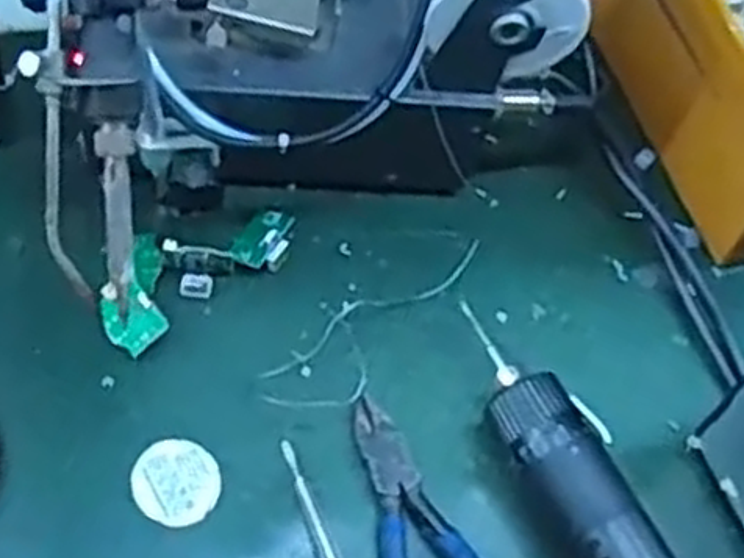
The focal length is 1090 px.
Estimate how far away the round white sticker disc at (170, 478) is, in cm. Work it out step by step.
Edges: (130, 483), (222, 483)
Actual span ~ 3.7 cm
Span in the image = 222 - 130 = 92 px
Distance from the camera = focal length * actual span / span in the image = 1090 * 3.7 / 92 = 43.8 cm
